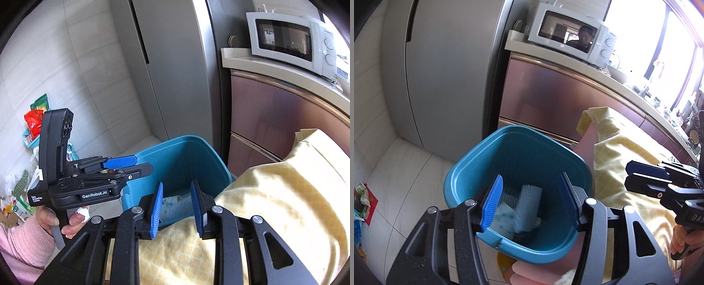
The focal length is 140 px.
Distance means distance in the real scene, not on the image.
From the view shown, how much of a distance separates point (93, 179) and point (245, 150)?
0.686m

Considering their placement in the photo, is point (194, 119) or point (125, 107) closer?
point (194, 119)

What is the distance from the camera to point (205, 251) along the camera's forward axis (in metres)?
0.102

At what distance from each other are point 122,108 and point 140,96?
21.7 cm

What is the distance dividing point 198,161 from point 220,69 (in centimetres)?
42.7

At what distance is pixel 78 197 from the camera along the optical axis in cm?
10.3

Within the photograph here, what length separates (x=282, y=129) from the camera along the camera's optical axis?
15.47 inches

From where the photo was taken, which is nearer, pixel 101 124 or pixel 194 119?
pixel 194 119

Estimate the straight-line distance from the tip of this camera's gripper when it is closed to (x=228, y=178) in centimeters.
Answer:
12.3

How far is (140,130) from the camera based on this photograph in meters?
1.455

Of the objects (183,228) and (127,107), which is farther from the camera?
(127,107)

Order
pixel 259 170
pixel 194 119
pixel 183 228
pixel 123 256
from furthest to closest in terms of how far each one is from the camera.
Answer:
1. pixel 194 119
2. pixel 259 170
3. pixel 183 228
4. pixel 123 256

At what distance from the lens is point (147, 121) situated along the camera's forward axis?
1427mm

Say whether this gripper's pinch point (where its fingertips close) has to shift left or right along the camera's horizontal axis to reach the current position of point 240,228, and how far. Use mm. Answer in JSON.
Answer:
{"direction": "right", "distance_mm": 39}

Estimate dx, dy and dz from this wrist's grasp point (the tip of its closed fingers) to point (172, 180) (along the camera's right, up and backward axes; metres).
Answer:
(-0.012, -0.049, -0.265)

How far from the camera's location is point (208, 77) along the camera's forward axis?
0.469m

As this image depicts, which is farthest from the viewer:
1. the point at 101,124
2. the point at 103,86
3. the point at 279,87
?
the point at 101,124

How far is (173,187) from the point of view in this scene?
41.3 cm

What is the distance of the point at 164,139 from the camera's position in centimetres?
129.5

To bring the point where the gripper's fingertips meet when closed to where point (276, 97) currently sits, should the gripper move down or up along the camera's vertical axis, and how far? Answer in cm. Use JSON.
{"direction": "up", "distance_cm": 23.1}

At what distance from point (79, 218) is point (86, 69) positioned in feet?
4.095

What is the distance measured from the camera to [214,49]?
0.409 meters

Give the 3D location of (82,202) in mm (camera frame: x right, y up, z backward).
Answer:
(-95, -52, -105)

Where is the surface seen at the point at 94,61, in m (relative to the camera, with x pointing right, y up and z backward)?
(-0.716, 0.799, -0.824)

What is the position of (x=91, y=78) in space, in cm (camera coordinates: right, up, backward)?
(-75.6, 65.1, -89.3)

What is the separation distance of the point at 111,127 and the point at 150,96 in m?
0.546

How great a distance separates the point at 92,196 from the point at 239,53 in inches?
27.95
